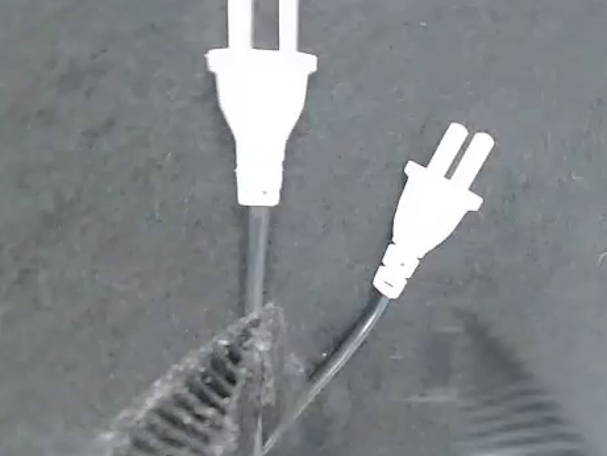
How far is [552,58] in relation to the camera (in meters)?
0.196

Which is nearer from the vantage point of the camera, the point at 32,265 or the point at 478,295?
the point at 32,265

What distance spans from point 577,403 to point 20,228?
0.198 meters

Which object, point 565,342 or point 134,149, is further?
point 565,342

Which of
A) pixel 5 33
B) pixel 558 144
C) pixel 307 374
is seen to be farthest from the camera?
pixel 558 144

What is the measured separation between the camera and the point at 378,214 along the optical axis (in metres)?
0.181

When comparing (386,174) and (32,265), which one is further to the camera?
(386,174)

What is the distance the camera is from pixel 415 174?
0.182 meters

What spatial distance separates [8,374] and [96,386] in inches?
0.83

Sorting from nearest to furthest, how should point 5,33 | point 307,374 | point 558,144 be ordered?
1. point 5,33
2. point 307,374
3. point 558,144

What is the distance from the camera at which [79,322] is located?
0.511 feet

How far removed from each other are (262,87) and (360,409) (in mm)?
103

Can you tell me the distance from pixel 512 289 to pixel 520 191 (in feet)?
0.109

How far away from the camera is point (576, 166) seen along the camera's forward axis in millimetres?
205

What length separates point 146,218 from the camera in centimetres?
15.8

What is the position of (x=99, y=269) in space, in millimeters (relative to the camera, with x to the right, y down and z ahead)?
(-52, 11, 156)

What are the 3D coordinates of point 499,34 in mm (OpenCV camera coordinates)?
(61, -60, 188)

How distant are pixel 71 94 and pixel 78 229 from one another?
0.033 m

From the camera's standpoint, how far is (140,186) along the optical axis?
0.513ft

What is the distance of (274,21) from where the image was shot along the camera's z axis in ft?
0.534

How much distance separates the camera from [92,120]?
5.93 inches

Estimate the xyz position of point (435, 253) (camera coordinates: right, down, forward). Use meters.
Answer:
(0.042, 0.008, 0.190)

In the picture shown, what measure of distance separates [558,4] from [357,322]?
12.1cm
